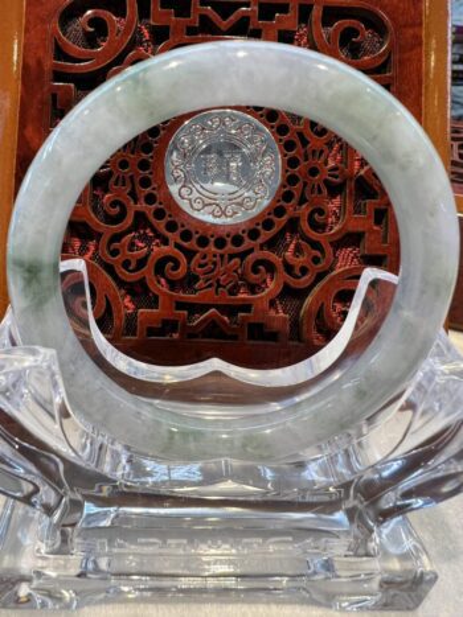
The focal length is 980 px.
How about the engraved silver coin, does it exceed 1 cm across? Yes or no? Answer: Yes.
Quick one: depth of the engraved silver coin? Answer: About 20.2 cm.
